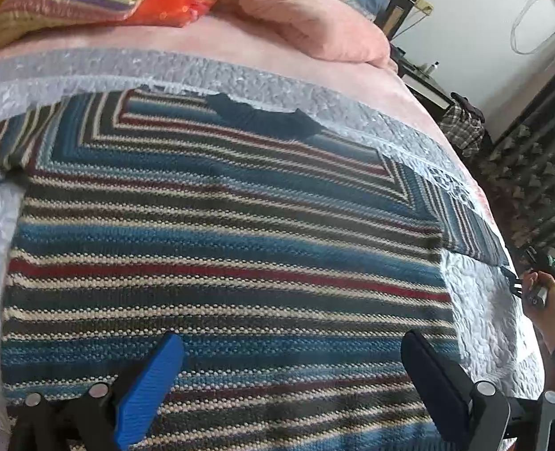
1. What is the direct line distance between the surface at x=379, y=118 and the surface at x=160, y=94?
Straight line: 46.7 cm.
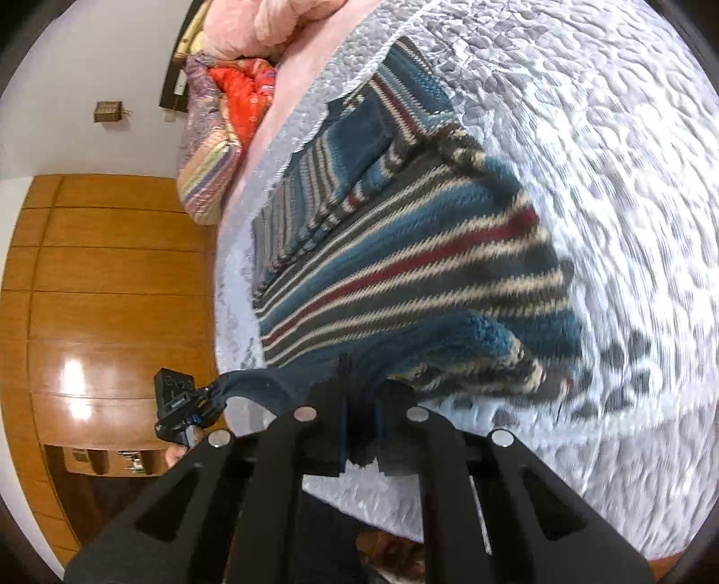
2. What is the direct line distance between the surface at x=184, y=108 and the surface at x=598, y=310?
Straight line: 224.0 cm.
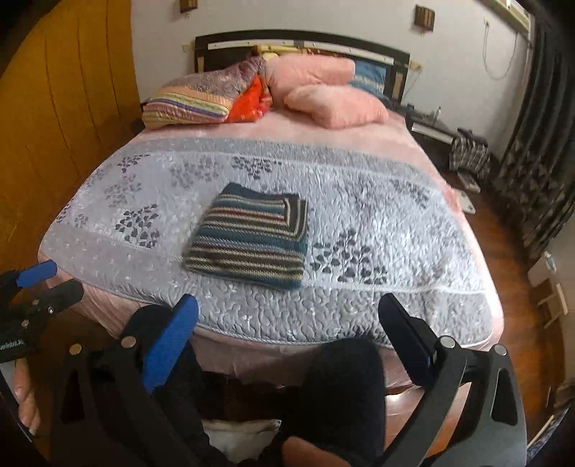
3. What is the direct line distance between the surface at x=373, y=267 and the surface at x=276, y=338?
Straight line: 27.2 cm.
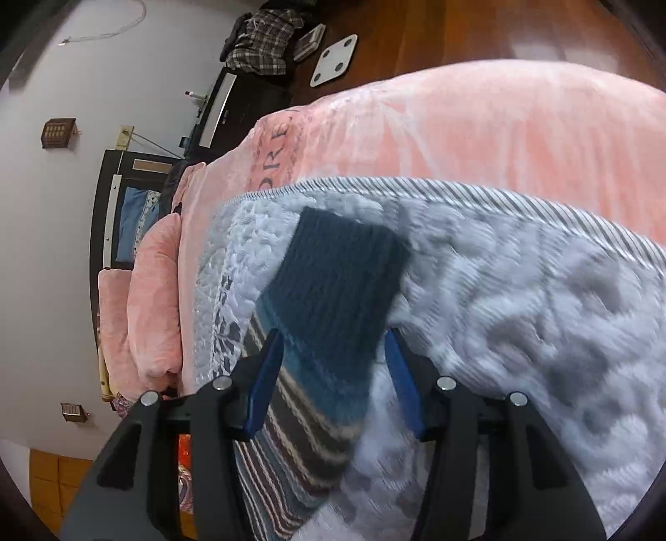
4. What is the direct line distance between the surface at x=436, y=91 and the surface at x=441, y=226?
Straight line: 9.1 cm.
